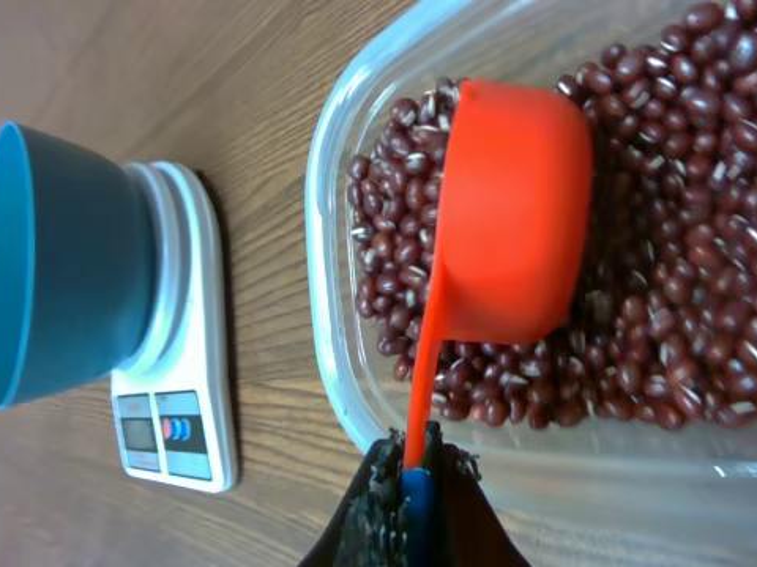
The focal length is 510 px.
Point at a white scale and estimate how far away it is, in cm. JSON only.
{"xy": [169, 383], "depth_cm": 32.9}
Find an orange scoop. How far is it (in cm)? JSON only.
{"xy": [516, 183], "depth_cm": 10.1}
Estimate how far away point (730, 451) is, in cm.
11.2
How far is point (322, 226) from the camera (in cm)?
14.7
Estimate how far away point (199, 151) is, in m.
0.367
